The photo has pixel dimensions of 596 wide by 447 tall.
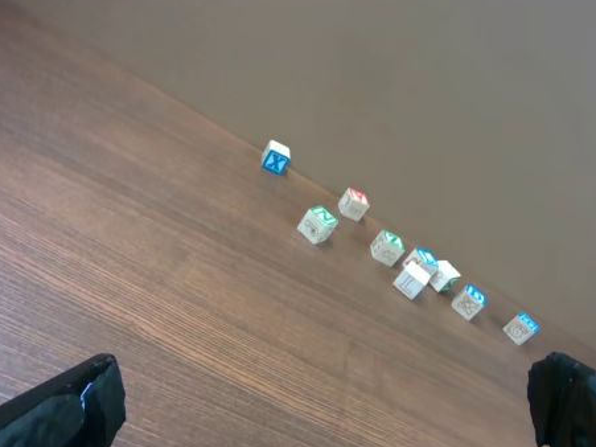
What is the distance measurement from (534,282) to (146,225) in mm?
572

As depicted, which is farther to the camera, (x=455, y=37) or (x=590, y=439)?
(x=455, y=37)

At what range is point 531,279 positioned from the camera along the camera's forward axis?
638 mm

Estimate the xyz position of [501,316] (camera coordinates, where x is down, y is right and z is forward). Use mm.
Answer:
(135, 295, 596)

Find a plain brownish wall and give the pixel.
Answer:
[543, 105]

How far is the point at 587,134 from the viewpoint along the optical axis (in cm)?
52.9

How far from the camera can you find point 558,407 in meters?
0.083

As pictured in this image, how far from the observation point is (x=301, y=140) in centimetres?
60.6

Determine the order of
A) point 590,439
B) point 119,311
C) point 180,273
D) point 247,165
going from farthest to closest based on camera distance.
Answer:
1. point 247,165
2. point 180,273
3. point 119,311
4. point 590,439

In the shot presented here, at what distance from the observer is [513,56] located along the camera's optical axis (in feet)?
1.662

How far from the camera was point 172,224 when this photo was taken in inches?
15.37

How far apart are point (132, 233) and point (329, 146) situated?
1.065 ft

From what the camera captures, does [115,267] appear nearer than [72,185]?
Yes

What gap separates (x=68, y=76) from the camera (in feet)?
1.649

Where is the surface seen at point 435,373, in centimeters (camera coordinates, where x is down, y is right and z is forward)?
(14.8, 13.6, 41.2)

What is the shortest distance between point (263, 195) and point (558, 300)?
19.57 inches

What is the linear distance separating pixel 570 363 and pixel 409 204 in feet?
1.812

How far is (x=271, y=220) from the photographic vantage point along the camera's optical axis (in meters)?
0.481
